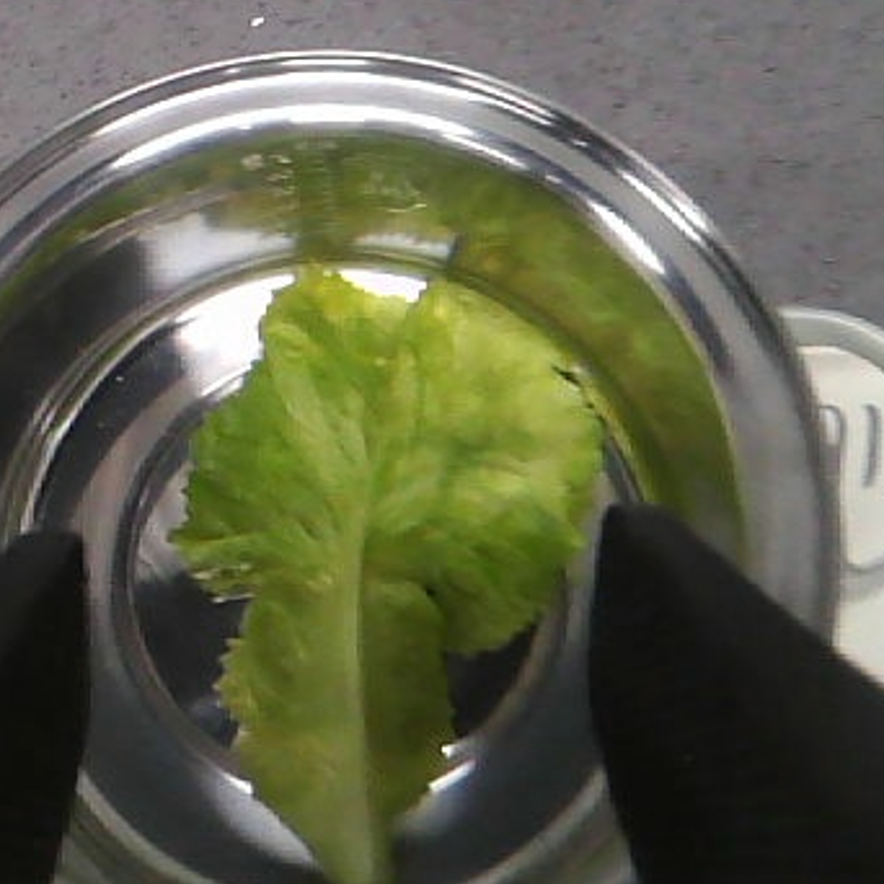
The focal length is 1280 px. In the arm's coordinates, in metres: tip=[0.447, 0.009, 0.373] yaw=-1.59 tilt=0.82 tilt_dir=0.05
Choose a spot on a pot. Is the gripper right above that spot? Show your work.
Pot: pixel (34, 381)
Where the gripper would land: (381, 785)
Error right in the picture ~ -0.095 m
Error up in the picture ~ 0.106 m
Picture right, in the arm's axes = (cos(yaw), sin(yaw)) = (cos(-1.59), sin(-1.59)) = (-0.019, -1.000)
Picture up, in the arm's axes = (-sin(yaw), cos(yaw)) = (1.000, -0.019)
Move = error right * picture right + error up * picture up = -0.095 * (-0.019, -1.000) + 0.106 * (1.000, -0.019) = (0.108, 0.093) m
Goal = tip + move = (0.447, 0.009) + (0.108, 0.093) = (0.555, 0.102) m
Length of the move = sqrt(0.108**2 + 0.093**2) = 0.143 m
Lined up (within 0.02 m)? 0.143 >= 0.02, so no
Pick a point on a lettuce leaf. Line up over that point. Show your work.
Lettuce leaf: pixel (391, 484)
Where the gripper would land: (381, 785)
Error right in the picture ~ 0.005 m
Error up in the picture ~ 0.077 m
Picture right, in the arm's axes = (cos(yaw), sin(yaw)) = (cos(-1.59), sin(-1.59)) = (-0.019, -1.000)
Picture up, in the arm's axes = (-sin(yaw), cos(yaw)) = (1.000, -0.019)
Move = error right * picture right + error up * picture up = 0.005 * (-0.019, -1.000) + 0.077 * (1.000, -0.019) = (0.077, -0.006) m
Goal = tip + move = (0.447, 0.009) + (0.077, -0.006) = (0.524, 0.003) m
Length of the move = sqrt(0.077**2 + (-0.006)**2) = 0.077 m
Lined up before the move (within 0.02 m)? 0.077 >= 0.02, so no
